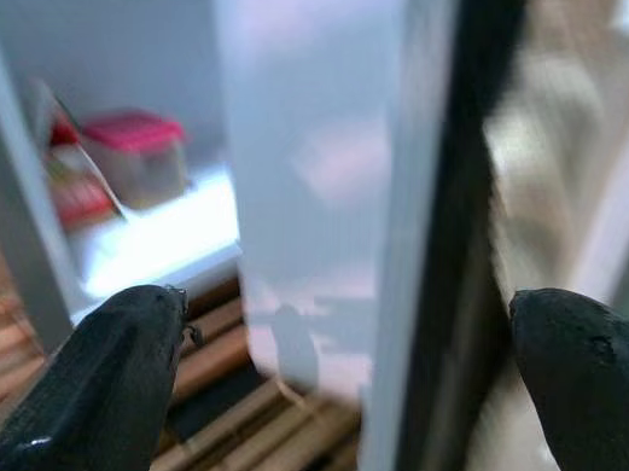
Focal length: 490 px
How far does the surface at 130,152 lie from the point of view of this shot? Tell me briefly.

Close to 0.413m.

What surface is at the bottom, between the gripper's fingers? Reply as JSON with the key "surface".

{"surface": "brown wood-like slats"}

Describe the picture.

A blurry, tilted view between two black gripper fingers shows a pale upright panel beside a white compartment with a few items in it, above brown slats.

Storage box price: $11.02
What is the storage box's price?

The storage box costs $11.02.

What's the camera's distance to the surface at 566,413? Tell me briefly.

0.079m or so.

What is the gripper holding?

Nothing that can be seen

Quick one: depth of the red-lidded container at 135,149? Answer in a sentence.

That's 0.414m.

